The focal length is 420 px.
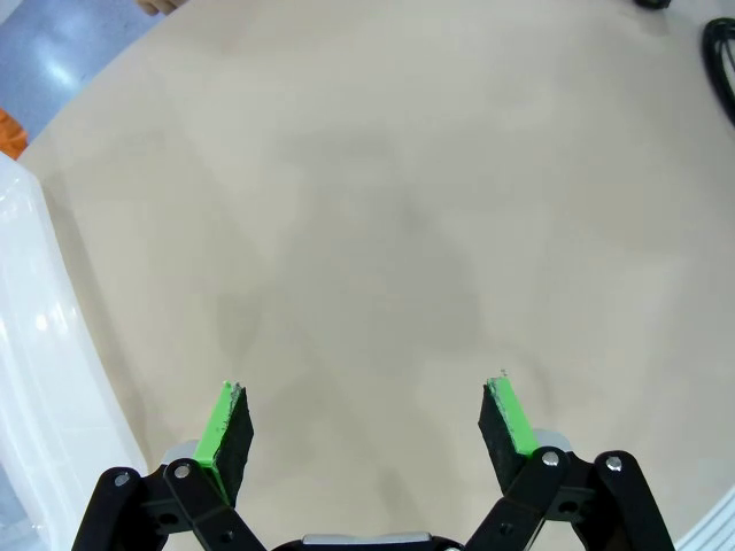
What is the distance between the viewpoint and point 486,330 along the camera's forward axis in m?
0.238

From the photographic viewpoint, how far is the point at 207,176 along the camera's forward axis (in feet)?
0.882

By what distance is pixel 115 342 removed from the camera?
264mm

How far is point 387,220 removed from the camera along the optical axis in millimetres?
251

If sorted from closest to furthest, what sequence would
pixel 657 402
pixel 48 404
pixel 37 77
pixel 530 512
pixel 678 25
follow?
pixel 530 512
pixel 48 404
pixel 657 402
pixel 678 25
pixel 37 77

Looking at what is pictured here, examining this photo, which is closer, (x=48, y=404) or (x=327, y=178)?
(x=48, y=404)

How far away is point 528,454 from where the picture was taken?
98 millimetres

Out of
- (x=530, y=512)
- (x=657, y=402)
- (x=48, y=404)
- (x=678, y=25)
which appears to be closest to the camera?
(x=530, y=512)

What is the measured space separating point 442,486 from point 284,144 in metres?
0.241

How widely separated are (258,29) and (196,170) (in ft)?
0.413

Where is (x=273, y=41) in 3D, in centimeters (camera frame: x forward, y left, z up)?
(27.6, 7.1, 18.3)

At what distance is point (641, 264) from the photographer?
0.230 metres

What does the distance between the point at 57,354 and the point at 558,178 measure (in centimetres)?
33.8

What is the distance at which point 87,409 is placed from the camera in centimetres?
21.2

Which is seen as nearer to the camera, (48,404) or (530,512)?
(530,512)

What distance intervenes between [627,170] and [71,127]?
1.488 ft

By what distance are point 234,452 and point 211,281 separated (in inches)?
6.49

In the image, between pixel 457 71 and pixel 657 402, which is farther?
pixel 457 71

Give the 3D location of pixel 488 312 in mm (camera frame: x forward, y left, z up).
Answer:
(239, -72, -18)

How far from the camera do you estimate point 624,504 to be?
73mm

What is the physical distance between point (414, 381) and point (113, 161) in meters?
0.282

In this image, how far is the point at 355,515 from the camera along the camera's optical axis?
0.233 metres

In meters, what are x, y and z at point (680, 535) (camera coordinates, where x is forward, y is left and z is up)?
(0.203, -0.234, -0.189)
